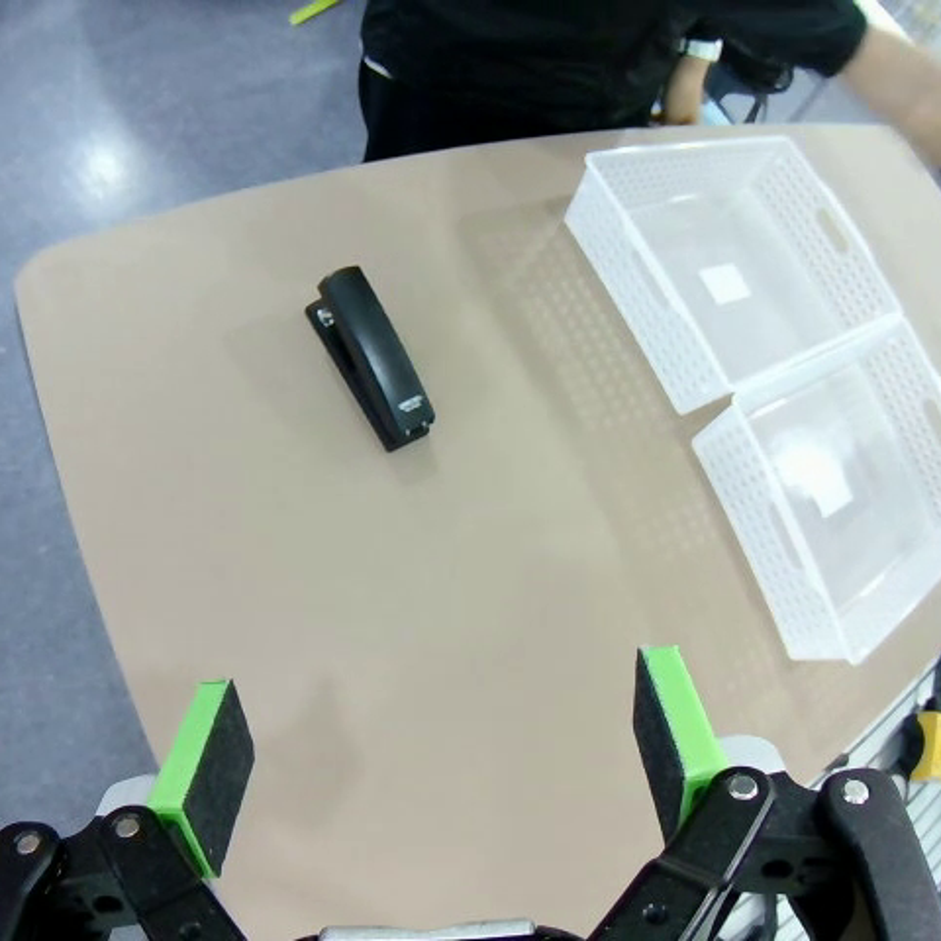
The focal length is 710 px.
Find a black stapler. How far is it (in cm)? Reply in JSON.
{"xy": [347, 314], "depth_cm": 43.6}
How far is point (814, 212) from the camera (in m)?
0.578
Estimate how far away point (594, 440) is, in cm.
50.2
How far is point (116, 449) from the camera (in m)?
0.436
